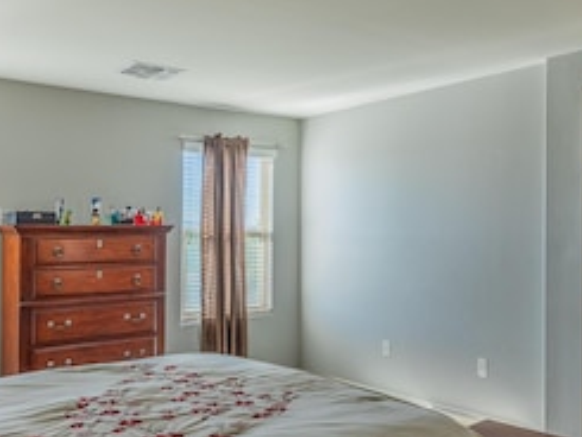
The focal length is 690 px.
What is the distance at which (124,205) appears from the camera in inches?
221

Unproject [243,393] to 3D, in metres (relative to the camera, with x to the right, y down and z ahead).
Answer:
(-0.15, 0.58, 2.26)

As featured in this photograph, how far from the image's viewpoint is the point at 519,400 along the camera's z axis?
4.60m

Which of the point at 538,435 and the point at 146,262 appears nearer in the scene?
the point at 538,435

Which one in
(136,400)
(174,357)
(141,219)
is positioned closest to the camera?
(136,400)

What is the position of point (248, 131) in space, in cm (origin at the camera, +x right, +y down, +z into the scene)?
(-36, -77, 636)

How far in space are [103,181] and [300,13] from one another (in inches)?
100

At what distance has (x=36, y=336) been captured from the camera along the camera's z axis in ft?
15.1

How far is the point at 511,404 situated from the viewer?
183 inches

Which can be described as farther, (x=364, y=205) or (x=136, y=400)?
(x=364, y=205)

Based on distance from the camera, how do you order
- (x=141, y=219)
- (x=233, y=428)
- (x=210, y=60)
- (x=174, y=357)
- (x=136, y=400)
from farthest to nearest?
1. (x=141, y=219)
2. (x=210, y=60)
3. (x=174, y=357)
4. (x=136, y=400)
5. (x=233, y=428)

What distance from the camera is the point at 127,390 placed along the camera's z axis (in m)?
2.36

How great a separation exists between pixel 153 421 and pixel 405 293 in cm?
379

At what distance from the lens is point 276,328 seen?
6451 mm

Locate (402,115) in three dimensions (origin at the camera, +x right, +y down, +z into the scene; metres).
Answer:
(0.93, -0.82, 5.56)

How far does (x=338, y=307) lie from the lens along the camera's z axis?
6173 mm

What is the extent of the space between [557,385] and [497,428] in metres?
2.33

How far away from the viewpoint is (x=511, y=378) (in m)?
4.65

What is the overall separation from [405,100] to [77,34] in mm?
2610

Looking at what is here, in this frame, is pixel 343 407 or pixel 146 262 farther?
pixel 146 262

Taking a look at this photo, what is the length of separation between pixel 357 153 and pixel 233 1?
8.99 ft

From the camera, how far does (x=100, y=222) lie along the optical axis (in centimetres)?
536

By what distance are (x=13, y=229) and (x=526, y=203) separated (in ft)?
11.3
